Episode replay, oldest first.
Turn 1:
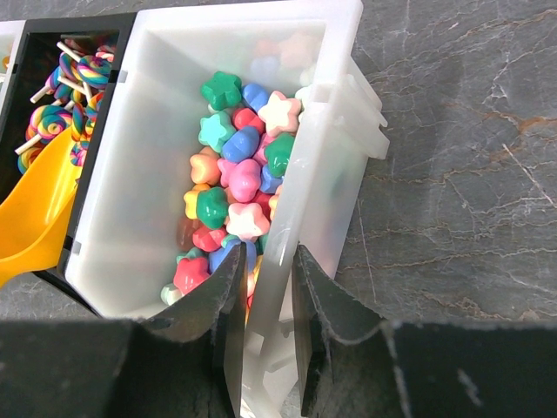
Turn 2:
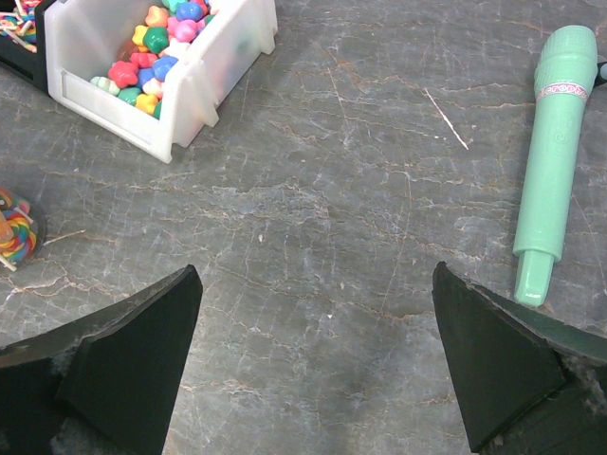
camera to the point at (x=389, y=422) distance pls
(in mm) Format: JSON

{"value_mm": 273}

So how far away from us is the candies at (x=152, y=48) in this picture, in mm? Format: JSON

{"value_mm": 357}

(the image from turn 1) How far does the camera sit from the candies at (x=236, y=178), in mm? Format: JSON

{"value_mm": 203}

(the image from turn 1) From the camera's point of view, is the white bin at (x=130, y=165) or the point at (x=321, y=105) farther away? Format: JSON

{"value": "white bin at (x=130, y=165)"}

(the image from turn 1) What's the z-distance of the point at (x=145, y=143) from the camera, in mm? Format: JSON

{"value_mm": 199}

